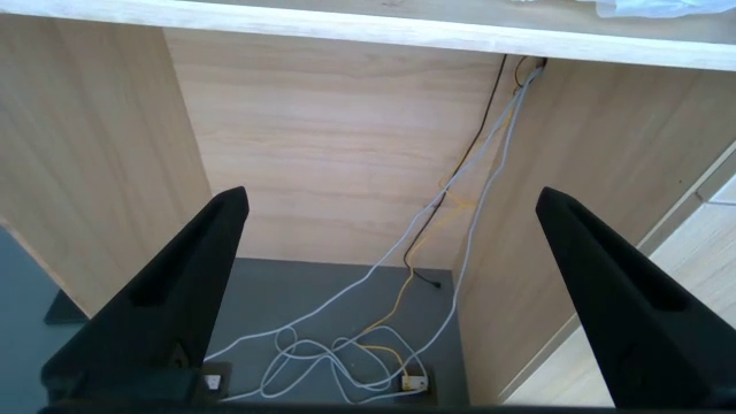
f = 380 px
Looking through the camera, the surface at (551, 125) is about 708 millimetres away.
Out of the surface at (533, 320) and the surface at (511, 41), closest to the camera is the surface at (511, 41).
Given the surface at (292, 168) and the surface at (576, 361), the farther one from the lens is the surface at (292, 168).
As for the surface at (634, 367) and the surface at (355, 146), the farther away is the surface at (355, 146).
